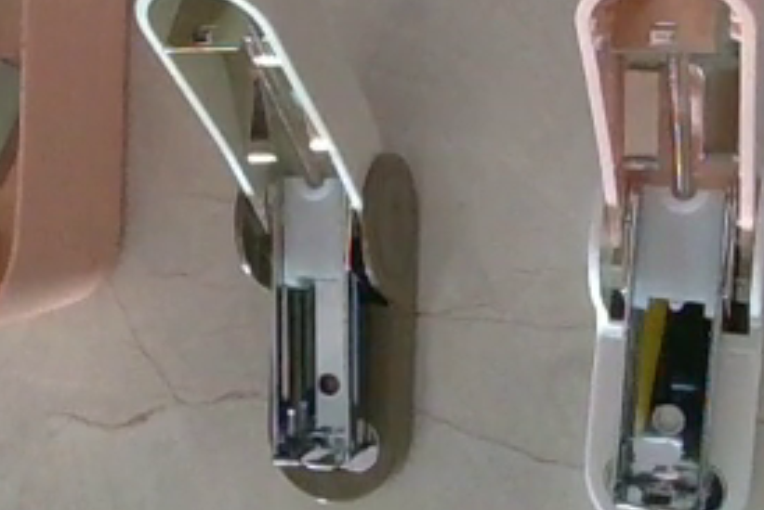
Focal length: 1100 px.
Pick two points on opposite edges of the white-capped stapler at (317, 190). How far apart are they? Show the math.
True span ≈ 3.3 cm
Edges: (236, 216), (406, 163)
Span in pixels = √((406 - 236)² + (216 - 163)²) = 178 px
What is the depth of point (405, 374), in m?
0.207
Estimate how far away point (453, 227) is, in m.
0.210
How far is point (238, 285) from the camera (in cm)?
22.7
